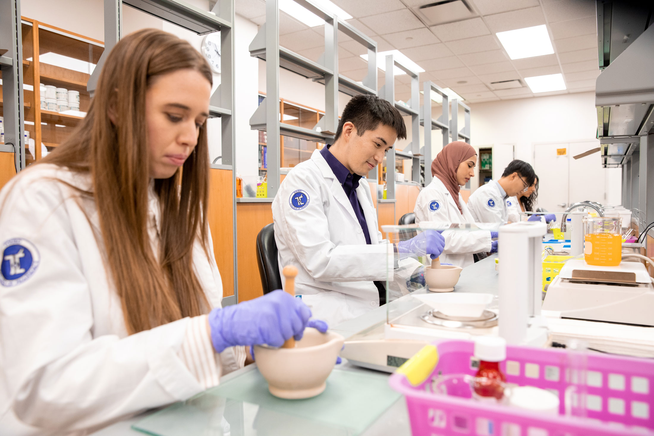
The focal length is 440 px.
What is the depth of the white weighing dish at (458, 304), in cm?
82.2
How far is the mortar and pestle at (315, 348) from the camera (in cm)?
63.2
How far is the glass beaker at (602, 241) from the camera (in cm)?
134.7
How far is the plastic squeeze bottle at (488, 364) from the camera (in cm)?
48.9
